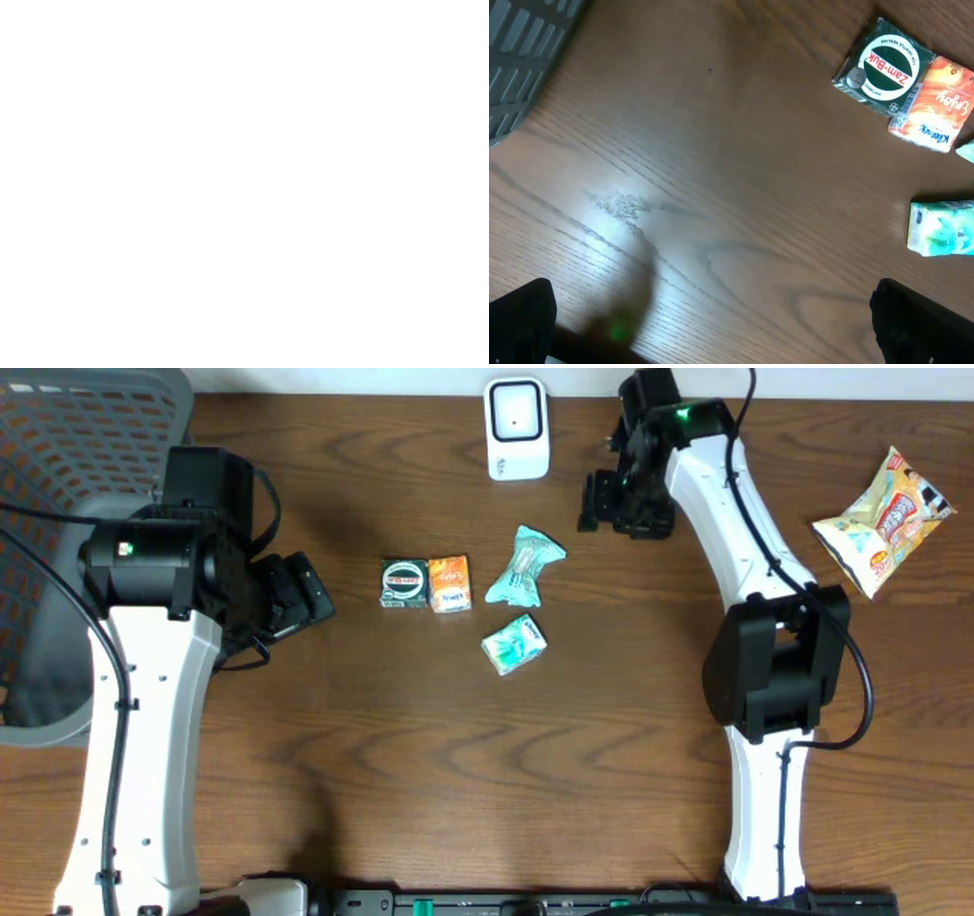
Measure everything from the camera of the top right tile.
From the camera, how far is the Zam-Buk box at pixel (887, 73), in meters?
0.289 m
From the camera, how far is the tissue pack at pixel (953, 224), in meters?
0.318 m
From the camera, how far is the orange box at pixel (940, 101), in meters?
0.290 m
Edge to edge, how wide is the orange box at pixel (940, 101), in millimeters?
50 mm
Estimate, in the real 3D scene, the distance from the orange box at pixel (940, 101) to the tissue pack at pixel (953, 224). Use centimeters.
12.2 cm
